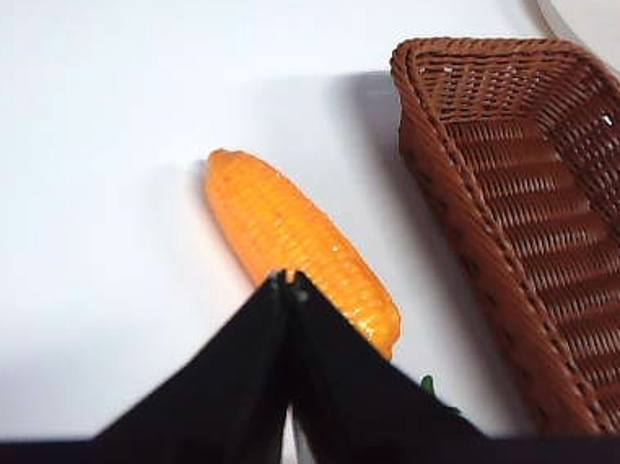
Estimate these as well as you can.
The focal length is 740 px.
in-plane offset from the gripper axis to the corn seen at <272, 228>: 0.3 in left, 3.6 in down
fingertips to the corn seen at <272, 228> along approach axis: 8.1 in
